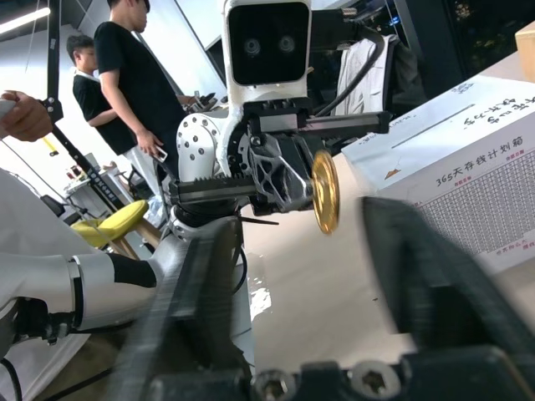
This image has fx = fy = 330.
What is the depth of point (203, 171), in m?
0.301
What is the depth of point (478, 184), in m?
0.267
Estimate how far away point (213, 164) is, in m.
0.298
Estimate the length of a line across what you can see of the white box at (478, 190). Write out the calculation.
Actual size ≈ 18.2 cm
Endpoints: (429, 101), (518, 263)
Size in the image = sqrt((518 - 429)^2 + (263 - 101)^2) = 185 px
